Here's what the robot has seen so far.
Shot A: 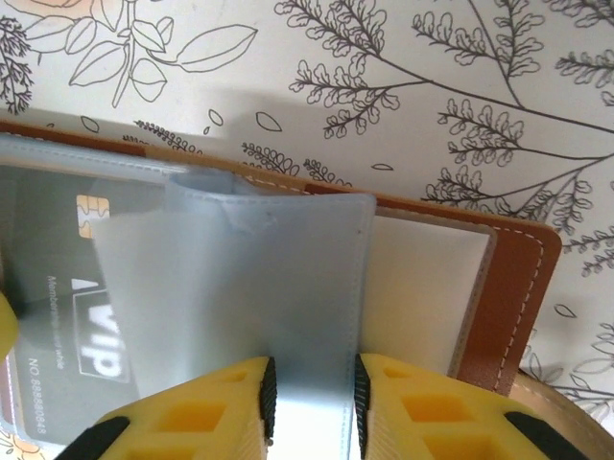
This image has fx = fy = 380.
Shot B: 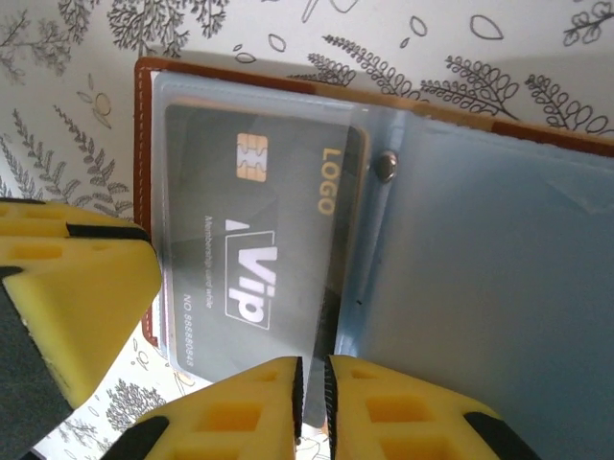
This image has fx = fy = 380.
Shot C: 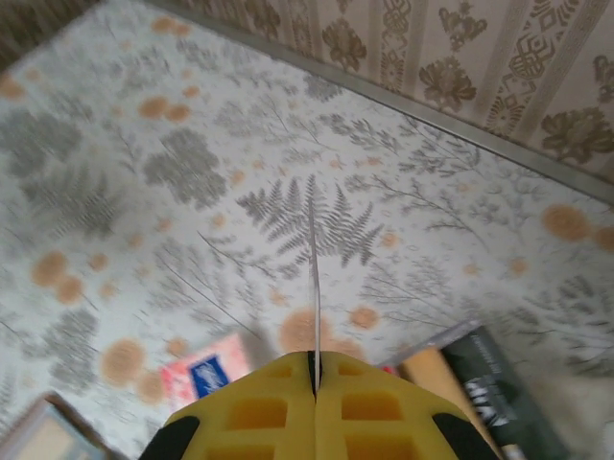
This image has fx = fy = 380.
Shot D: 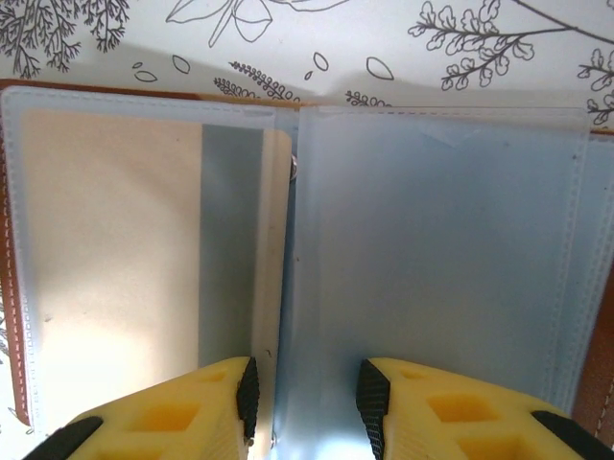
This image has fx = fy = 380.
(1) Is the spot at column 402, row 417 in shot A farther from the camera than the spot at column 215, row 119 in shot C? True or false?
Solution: false
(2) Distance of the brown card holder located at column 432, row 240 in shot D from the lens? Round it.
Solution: 8 centimeters
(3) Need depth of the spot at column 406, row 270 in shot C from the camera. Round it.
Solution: 35 centimeters
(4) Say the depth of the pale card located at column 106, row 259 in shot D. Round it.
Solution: 9 centimeters
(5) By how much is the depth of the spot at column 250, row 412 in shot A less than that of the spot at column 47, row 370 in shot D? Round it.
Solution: 5 centimeters
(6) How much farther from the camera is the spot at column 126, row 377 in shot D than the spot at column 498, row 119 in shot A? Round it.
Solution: 2 centimeters
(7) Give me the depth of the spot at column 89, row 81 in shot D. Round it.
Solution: 10 centimeters
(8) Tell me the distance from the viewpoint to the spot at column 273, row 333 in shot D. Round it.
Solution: 10 centimeters
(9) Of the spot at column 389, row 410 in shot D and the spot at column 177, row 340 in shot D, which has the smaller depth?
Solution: the spot at column 389, row 410 in shot D
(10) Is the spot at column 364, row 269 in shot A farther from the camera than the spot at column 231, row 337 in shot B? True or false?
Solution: false
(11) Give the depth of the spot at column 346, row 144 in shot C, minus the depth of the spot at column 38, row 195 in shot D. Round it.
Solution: 33 centimeters
